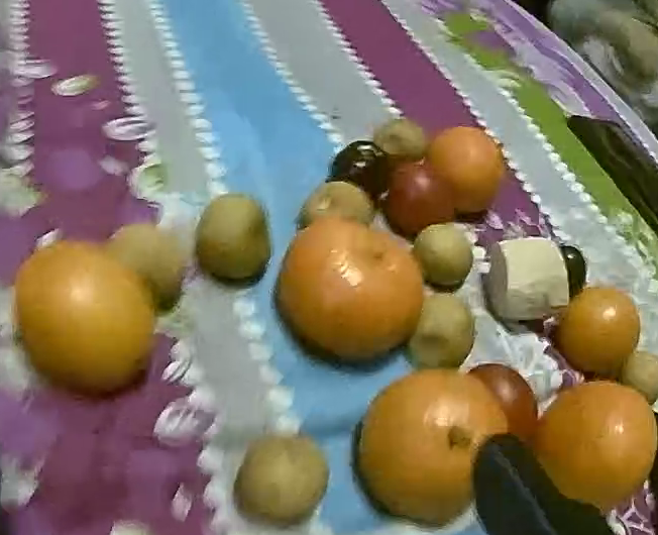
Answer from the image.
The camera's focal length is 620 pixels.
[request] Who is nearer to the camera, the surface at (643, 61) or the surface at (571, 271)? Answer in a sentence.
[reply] From the camera's viewpoint, the closer of the surface at (643, 61) and the surface at (571, 271) is the surface at (571, 271).
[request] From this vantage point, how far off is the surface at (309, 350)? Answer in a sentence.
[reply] Along the camera's viewing axis, the surface at (309, 350) is 19.2 centimeters out.
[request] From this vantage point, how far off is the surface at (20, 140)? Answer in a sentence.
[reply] The distance between the lens and the surface at (20, 140) is 19.5 centimeters.
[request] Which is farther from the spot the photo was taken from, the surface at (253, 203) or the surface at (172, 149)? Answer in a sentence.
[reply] Between the surface at (172, 149) and the surface at (253, 203), the one that lies farther from the camera is the surface at (172, 149).
